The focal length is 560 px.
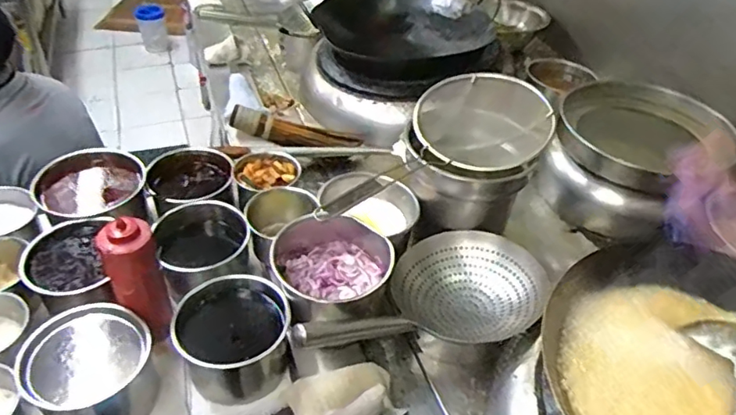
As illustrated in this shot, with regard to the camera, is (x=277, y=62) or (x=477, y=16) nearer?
(x=477, y=16)

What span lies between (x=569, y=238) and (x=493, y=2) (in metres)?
0.69

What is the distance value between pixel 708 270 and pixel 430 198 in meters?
0.42

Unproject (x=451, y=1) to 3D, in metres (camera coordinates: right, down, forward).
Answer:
(0.225, -0.557, 1.504)

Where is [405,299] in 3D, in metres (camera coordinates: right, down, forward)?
(0.062, 0.151, 0.914)

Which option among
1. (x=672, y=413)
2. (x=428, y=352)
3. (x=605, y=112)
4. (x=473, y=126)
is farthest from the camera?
(x=605, y=112)

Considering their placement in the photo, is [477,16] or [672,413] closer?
[672,413]

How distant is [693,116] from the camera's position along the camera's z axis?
1.13 metres

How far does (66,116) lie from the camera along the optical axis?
57.39 inches

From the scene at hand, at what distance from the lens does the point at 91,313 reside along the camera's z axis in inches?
30.10

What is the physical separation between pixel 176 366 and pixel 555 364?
1.714ft

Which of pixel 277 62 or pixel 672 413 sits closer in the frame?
pixel 672 413

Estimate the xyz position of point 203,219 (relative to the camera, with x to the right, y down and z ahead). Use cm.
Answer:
(-28.2, 2.0, 95.0)

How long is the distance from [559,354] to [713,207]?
579 mm

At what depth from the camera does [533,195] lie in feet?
3.93

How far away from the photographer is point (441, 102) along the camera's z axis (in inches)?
41.89

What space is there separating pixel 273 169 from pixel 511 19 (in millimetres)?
1086

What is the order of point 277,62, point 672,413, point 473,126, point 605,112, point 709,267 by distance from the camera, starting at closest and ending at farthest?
point 672,413, point 709,267, point 473,126, point 605,112, point 277,62

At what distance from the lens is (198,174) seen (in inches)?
41.29

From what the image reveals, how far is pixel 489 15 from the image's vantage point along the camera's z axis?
145.6 centimetres

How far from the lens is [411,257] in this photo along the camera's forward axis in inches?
37.65

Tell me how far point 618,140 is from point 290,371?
80.8 centimetres

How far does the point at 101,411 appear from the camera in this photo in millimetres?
751
